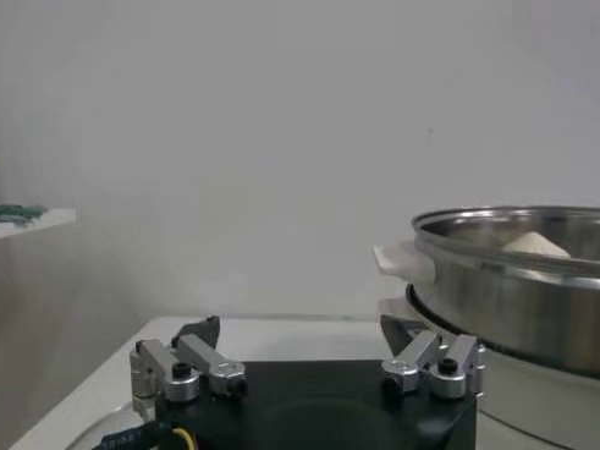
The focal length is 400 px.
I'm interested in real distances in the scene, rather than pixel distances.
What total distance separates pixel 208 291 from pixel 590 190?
659 mm

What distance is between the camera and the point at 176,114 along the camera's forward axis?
0.681 metres

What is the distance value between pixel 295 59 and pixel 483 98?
0.304m

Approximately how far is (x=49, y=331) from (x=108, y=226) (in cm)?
25.8

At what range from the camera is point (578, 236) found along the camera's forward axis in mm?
452

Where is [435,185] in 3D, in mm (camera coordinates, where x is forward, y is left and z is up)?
(670, -222, 65)

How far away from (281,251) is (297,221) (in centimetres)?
5.9

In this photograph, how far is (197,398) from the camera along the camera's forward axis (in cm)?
15.3

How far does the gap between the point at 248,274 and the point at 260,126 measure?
0.259 m

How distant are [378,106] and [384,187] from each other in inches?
5.14

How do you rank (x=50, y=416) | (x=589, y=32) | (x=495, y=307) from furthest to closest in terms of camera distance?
(x=589, y=32) → (x=50, y=416) → (x=495, y=307)

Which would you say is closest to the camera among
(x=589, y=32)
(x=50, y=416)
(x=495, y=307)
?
(x=495, y=307)

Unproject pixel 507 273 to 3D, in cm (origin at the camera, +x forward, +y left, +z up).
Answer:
(26.6, -13.5, -3.1)

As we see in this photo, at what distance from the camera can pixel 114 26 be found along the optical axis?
0.664m

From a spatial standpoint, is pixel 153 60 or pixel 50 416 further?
pixel 153 60

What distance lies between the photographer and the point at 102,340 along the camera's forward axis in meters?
0.762

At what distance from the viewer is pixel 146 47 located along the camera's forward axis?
0.666 metres

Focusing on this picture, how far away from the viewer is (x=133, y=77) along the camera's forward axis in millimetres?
676

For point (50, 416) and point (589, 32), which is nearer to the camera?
point (50, 416)

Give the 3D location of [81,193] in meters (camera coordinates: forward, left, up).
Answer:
(0.716, 0.402, 0.057)

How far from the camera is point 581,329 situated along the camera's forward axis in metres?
0.241

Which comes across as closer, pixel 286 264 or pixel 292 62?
pixel 292 62

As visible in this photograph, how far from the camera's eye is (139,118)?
68.6 centimetres
